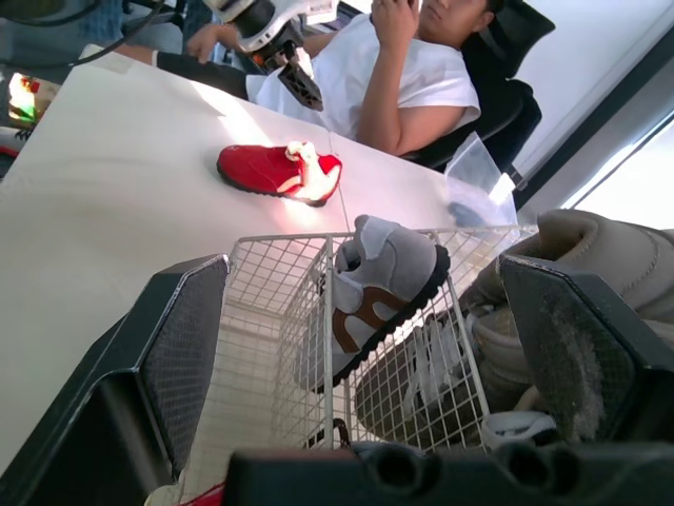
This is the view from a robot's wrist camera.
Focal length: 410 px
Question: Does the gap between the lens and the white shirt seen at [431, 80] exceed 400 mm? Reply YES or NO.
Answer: YES

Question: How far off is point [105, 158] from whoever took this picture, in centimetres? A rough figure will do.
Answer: The camera is 45 cm from point [105, 158].

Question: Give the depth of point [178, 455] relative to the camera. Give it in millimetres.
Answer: 69 mm from the camera.

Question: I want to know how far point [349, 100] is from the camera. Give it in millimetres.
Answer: 990 mm or so.

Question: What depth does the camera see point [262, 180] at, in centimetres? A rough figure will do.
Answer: 50 cm or so.

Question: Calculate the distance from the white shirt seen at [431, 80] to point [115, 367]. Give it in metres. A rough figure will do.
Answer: Best guess: 1.01 m.

